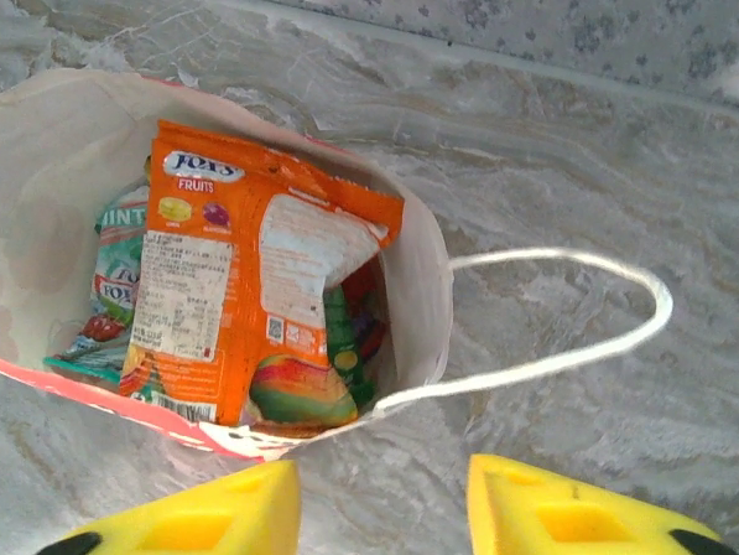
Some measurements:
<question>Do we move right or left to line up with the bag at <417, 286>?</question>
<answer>right</answer>
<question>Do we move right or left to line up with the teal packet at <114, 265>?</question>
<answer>left</answer>
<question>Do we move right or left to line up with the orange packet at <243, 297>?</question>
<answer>left</answer>
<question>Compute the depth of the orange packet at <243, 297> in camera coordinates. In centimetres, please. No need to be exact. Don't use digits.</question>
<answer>twenty-four centimetres</answer>
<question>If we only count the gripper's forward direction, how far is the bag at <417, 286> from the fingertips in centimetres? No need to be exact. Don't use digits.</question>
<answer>fifteen centimetres</answer>
